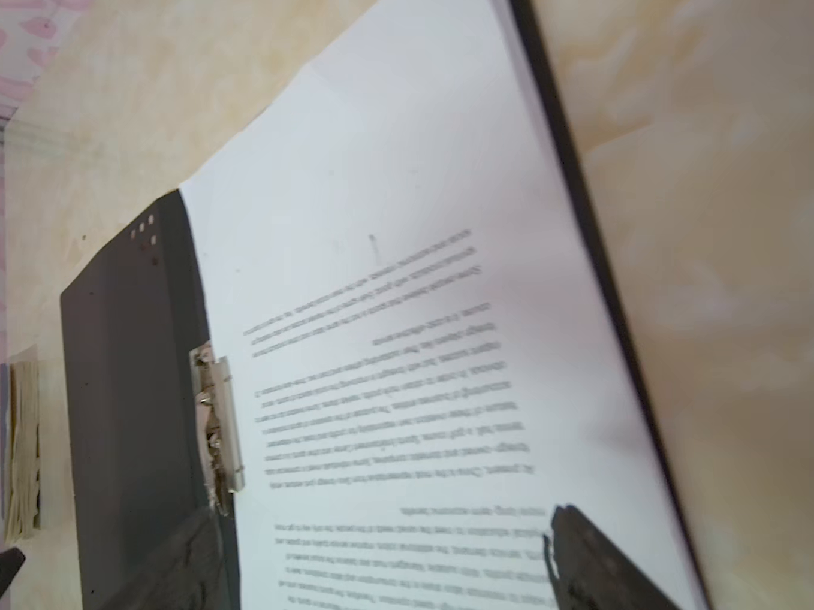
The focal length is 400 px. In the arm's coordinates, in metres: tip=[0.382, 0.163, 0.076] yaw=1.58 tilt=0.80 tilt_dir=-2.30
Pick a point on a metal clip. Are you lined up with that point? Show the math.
Metal clip: pixel (220, 460)
Going straight down, the gripper lands at: (486, 454)
Offset right in the image ≈ -0.159 m
Offset up in the image ≈ -0.032 m
Image right, in the arm's axes = (cos(yaw), sin(yaw)) = (cos(1.58), sin(1.58)) = (-0.009, 1.000)
Image up, in the arm's axes = (-sin(yaw), cos(yaw)) = (-1.000, -0.009)
Move = offset right × image right + offset up × image up = -0.159 × (-0.009, 1.000) + (-0.032) × (-1.000, -0.009) = (0.033, -0.159) m
Goal = tip + move = (0.382, 0.163) + (0.033, -0.159) = (0.415, 0.004) m
Length of the move = √(0.033² + (-0.159)²) = 0.162 m
Lined up (within 0.02 m)? 0.162 ≥ 0.02, so no
